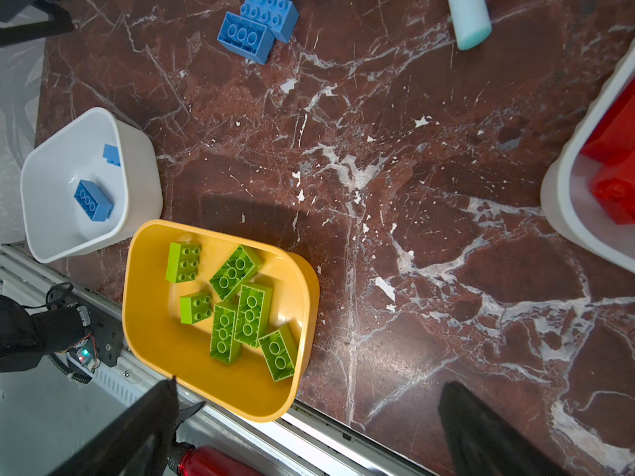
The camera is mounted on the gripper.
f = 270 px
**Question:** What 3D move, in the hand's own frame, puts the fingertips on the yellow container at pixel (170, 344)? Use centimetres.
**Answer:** left: 17.2 / down: 18.5 / forward: 19.6

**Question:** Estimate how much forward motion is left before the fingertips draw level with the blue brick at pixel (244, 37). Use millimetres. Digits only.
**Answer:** 330

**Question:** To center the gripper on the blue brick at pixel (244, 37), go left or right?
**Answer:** left

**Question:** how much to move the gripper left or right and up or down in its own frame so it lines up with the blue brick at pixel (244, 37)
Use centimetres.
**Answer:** left: 6.7 / up: 14.6

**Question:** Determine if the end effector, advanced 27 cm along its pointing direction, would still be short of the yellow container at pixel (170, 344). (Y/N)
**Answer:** N

